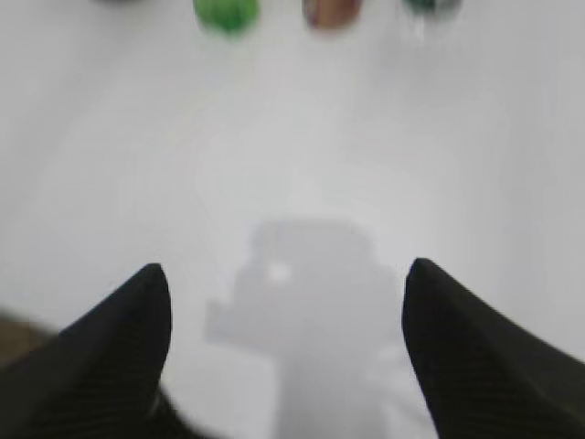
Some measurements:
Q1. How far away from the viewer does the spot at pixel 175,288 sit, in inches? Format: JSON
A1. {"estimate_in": 12}

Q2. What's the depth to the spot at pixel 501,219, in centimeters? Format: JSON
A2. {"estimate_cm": 33}

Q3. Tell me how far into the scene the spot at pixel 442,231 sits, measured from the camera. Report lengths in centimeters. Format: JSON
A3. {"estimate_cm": 33}

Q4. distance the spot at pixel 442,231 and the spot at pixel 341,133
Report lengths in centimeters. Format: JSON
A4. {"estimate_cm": 11}

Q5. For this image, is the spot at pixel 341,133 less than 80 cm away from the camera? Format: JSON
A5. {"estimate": true}

